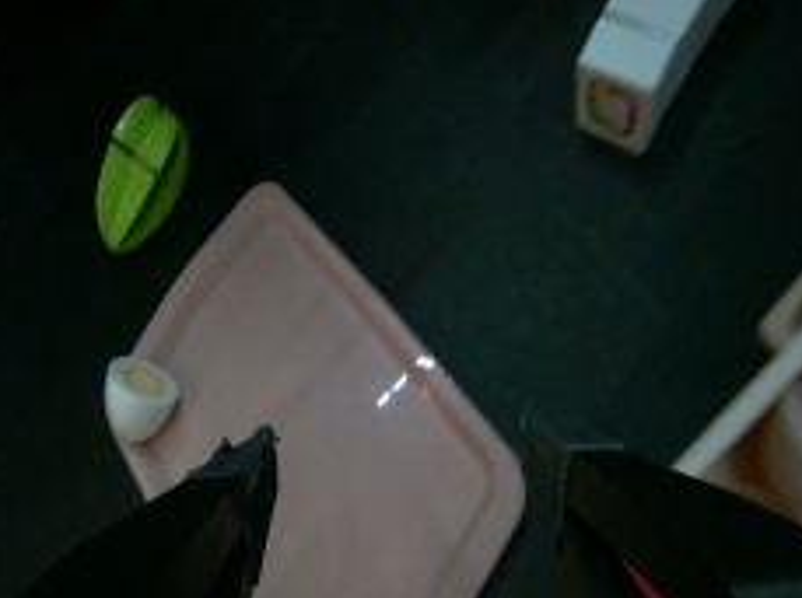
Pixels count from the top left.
[INFO] the green pepper at [141, 173] depth estimate: 35.1 cm.
[INFO] breadth of the green pepper at [141, 173]: 4.7 cm.
